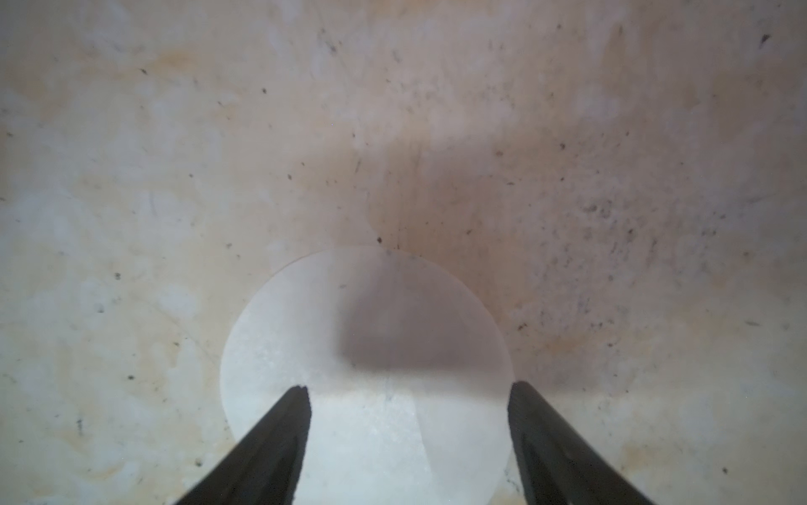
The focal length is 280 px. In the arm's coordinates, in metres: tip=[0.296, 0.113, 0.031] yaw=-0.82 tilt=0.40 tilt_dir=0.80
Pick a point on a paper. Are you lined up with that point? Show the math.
Paper: at (366, 349)
Going straight down, the gripper lands at: (409, 373)
Gap right in the image ≈ -0.018 m
Gap up in the image ≈ 0.010 m
Image right, in the arm's axes = (cos(yaw), sin(yaw)) = (cos(-0.82), sin(-0.82)) = (0.682, -0.731)
Image up, in the arm's axes = (-sin(yaw), cos(yaw)) = (0.731, 0.682)
Move = gap right * image right + gap up * image up = -0.018 * (0.682, -0.731) + 0.010 * (0.731, 0.682) = (-0.005, 0.020) m
New position = tip + move = (0.296, 0.113) + (-0.005, 0.020) = (0.291, 0.133) m
Distance to move = sqrt((-0.005)^2 + 0.020^2) = 0.021 m
Lined up (within 0.02 m)? 0.021 >= 0.02, so no
